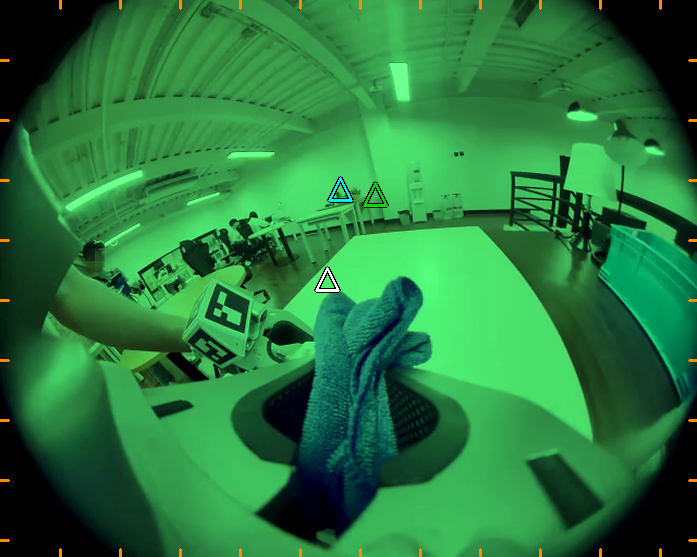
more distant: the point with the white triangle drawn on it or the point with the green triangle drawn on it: The point with the green triangle drawn on it
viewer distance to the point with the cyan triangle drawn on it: 384 centimeters
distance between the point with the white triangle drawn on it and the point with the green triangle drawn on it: 378 centimeters
